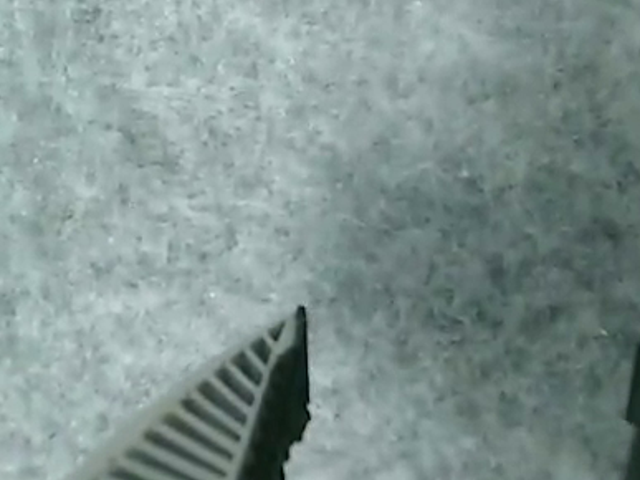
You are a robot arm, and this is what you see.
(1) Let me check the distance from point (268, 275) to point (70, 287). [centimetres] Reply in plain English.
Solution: Looks like 3.9 cm.
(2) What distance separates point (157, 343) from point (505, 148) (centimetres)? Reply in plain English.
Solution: They're about 7.6 cm apart.
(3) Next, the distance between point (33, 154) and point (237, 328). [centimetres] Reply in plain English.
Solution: It's about 5.2 cm.
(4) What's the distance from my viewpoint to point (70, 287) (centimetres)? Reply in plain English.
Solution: 14.9 cm from the camera.
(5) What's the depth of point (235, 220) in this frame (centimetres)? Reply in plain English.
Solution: It's 14.3 cm away.
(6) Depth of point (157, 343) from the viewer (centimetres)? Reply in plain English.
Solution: 14.7 cm from the camera.
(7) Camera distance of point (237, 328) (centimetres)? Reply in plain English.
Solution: The camera is 14.4 cm from point (237, 328).
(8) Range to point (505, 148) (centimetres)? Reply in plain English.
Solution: Roughly 13.6 cm.
